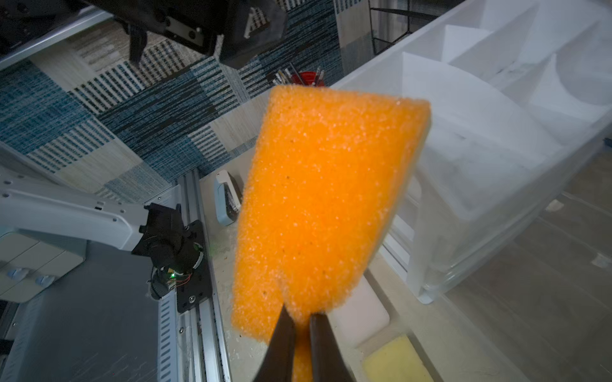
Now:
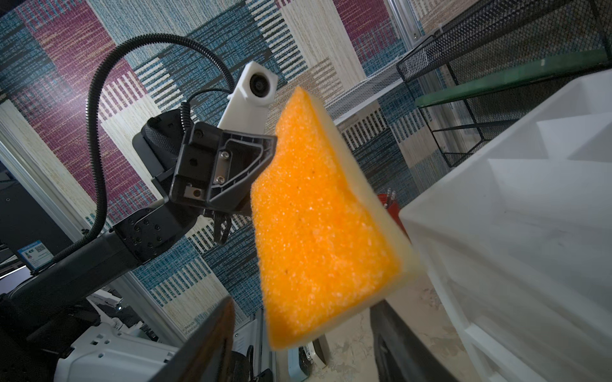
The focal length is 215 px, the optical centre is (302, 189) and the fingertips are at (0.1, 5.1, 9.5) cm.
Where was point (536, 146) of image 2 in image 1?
[438, 47]
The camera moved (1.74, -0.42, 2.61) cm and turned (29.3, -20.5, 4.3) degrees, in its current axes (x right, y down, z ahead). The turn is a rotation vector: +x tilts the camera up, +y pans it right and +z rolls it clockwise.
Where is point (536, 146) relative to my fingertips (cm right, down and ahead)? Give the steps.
Same point in image 1: (438, 47)
Lens distortion: small, but non-square pixels can throw off triangulation
Depth ≈ 20.7 cm
Right of the camera ≈ 22.6 cm
Down from the camera ≈ -3.9 cm
From the fingertips = (right, down, depth) - fingertips = (22.6, -3.9, 20.7) - (0.1, 5.1, 9.5) = (22.5, -9.0, 11.2) cm
Between the fingers? no
